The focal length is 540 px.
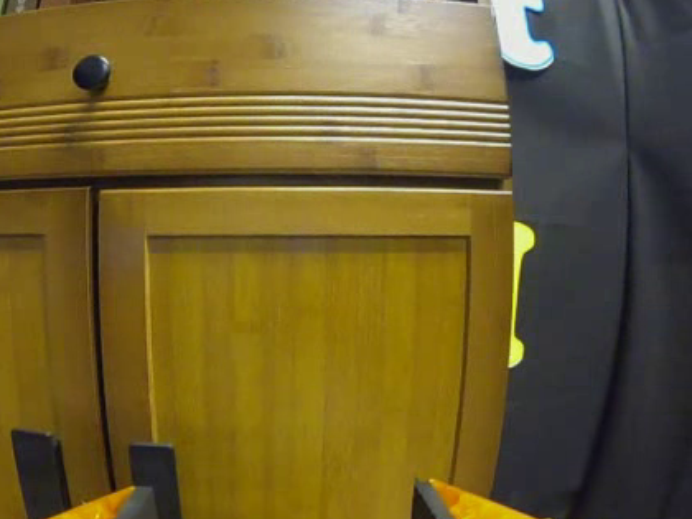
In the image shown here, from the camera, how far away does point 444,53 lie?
1.147 ft

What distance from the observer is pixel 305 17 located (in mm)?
335

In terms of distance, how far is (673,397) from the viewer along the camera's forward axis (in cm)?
92.2

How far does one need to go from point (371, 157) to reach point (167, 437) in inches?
9.83

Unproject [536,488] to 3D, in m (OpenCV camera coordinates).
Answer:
(0.463, 0.603, 1.084)

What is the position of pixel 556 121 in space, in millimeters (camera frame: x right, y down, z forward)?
(453, -327, 1029)

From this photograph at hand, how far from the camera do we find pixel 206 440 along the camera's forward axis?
12.71 inches

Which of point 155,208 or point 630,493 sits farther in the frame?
point 630,493

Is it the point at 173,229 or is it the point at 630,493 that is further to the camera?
the point at 630,493

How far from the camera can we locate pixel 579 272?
105.8 cm

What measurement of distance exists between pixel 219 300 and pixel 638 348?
1043 mm

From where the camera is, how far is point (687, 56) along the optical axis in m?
0.886

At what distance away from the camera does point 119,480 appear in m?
0.314

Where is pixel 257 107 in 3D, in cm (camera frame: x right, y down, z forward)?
(-5.5, -11.2, 32.7)

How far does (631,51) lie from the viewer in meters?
1.045

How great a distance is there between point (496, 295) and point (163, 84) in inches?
10.69

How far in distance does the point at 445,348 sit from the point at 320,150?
0.547 ft

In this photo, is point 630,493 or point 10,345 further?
point 630,493

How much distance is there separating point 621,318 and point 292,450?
39.96 inches

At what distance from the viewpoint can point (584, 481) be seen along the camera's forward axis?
111.5 centimetres

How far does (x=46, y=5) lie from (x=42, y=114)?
325 millimetres
